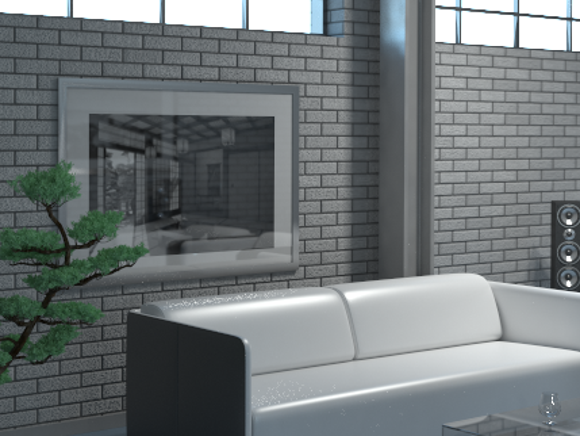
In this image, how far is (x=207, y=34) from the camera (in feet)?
20.2

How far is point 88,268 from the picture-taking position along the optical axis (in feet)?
14.2

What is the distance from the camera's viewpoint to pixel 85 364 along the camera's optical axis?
5826 mm

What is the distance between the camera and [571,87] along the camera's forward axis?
8071mm

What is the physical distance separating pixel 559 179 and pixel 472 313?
2.00 metres

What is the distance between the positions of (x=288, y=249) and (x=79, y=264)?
2.39 metres

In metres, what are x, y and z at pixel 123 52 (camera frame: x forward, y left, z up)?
(5.86, 0.82, 0.82)

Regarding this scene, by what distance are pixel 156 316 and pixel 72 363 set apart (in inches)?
29.3

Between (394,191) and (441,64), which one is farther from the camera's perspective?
(441,64)

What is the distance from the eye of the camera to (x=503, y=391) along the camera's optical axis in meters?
5.66

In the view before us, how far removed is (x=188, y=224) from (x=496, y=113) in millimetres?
2437

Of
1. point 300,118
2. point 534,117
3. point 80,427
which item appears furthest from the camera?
point 534,117

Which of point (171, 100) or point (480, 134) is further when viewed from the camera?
point (480, 134)

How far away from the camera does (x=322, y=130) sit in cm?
671

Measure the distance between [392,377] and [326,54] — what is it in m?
2.10

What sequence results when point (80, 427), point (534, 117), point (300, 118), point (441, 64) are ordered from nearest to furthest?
point (80, 427), point (300, 118), point (441, 64), point (534, 117)

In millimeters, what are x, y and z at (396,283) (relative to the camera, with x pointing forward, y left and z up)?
(6171, -539, -331)

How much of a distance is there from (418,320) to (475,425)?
4.30ft

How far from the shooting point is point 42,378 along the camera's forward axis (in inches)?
224

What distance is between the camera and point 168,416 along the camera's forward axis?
5109 mm

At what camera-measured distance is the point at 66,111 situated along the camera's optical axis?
18.6 ft

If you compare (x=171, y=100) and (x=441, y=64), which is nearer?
(x=171, y=100)

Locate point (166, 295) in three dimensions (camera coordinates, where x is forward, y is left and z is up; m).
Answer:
(6.10, 0.63, -0.40)
